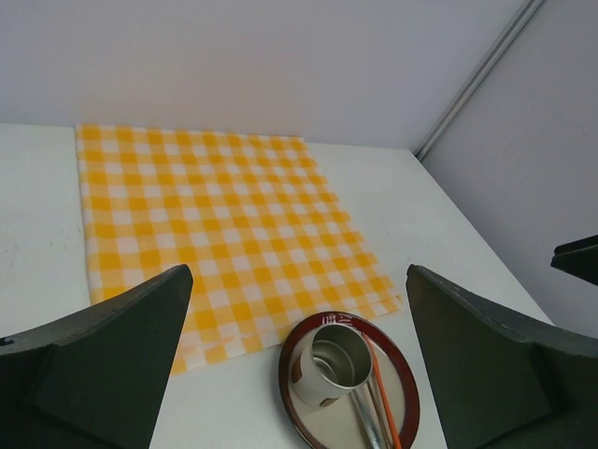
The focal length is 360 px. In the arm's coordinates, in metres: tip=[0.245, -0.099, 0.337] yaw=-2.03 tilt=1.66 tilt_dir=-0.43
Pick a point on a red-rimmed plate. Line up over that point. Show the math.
Red-rimmed plate: at (329, 427)
Going straight down, the gripper lands: below the picture
Error right in the picture ~ 0.172 m
Error up in the picture ~ 0.045 m
Picture right, in the arm's axes = (cos(yaw), sin(yaw)) = (cos(-2.03), sin(-2.03)) = (-0.443, -0.896)
Picture up, in the arm's axes = (-sin(yaw), cos(yaw)) = (0.896, -0.443)
Move = error right * picture right + error up * picture up = 0.172 * (-0.443, -0.896) + 0.045 * (0.896, -0.443) = (-0.036, -0.174) m
Goal = tip + move = (0.245, -0.099) + (-0.036, -0.174) = (0.209, -0.273) m
Length of the move = sqrt((-0.036)**2 + (-0.174)**2) = 0.178 m
Lined up before moving (within 0.02 m)? 0.178 >= 0.02, so no
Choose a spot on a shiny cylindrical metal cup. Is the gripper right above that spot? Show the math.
Shiny cylindrical metal cup: at (333, 365)
Going straight down, the gripper lands: below the picture
Error right in the picture ~ 0.166 m
Error up in the picture ~ 0.109 m
Picture right, in the arm's axes = (cos(yaw), sin(yaw)) = (cos(-2.03), sin(-2.03)) = (-0.443, -0.896)
Picture up, in the arm's axes = (-sin(yaw), cos(yaw)) = (0.896, -0.443)
Move = error right * picture right + error up * picture up = 0.166 * (-0.443, -0.896) + 0.109 * (0.896, -0.443) = (0.024, -0.197) m
Goal = tip + move = (0.245, -0.099) + (0.024, -0.197) = (0.269, -0.296) m
Length of the move = sqrt(0.024**2 + (-0.197)**2) = 0.198 m
Lined up (within 0.02 m)? 0.198 >= 0.02, so no
